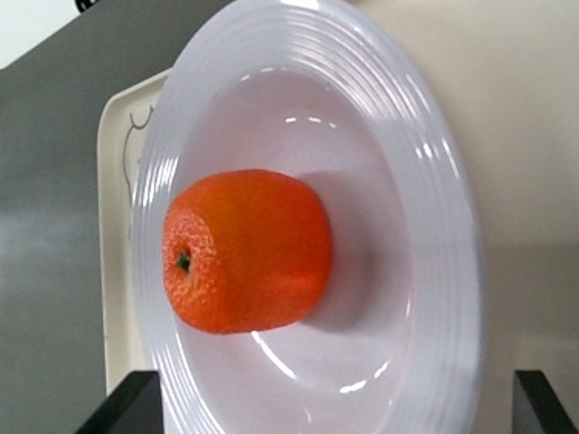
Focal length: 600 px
The breadth of the orange at (245, 236) is about 67mm.
The distance from the plate at (321, 428) to the orange at (245, 236) is 93mm.
